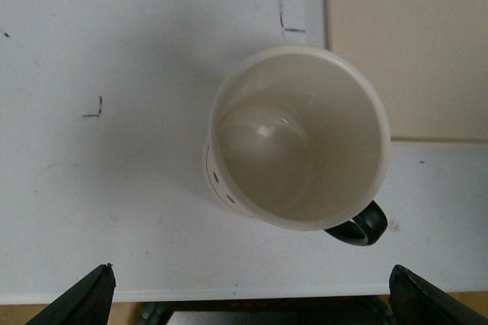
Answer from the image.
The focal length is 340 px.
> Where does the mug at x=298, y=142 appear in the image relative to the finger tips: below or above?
above
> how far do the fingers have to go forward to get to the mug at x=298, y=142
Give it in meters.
0.162 m
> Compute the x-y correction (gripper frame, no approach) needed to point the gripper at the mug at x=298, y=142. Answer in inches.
2.2 in to the right, then 1.1 in down
